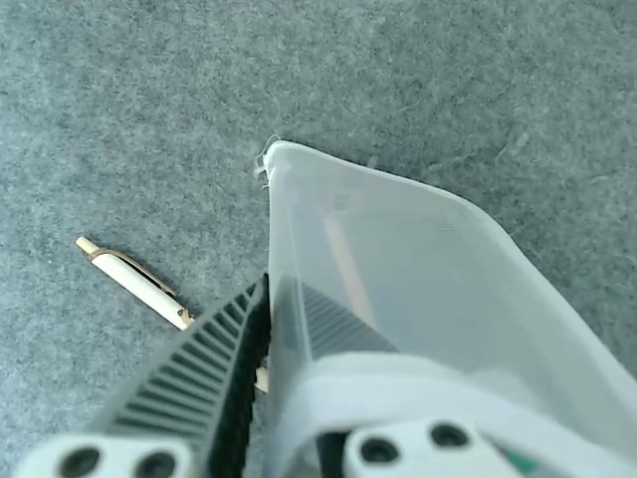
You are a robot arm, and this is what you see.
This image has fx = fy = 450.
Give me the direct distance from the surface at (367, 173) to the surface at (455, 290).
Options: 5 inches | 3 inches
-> 3 inches
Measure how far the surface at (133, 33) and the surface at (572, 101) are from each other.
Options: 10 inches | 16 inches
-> 10 inches
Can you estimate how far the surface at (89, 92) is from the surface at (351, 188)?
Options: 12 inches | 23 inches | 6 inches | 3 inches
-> 6 inches
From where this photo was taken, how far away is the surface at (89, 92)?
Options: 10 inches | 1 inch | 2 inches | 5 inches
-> 10 inches
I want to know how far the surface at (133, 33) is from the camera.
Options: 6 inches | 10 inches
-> 10 inches
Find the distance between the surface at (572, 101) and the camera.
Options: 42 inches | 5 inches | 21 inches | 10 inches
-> 10 inches
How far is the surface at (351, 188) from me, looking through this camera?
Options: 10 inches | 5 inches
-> 10 inches
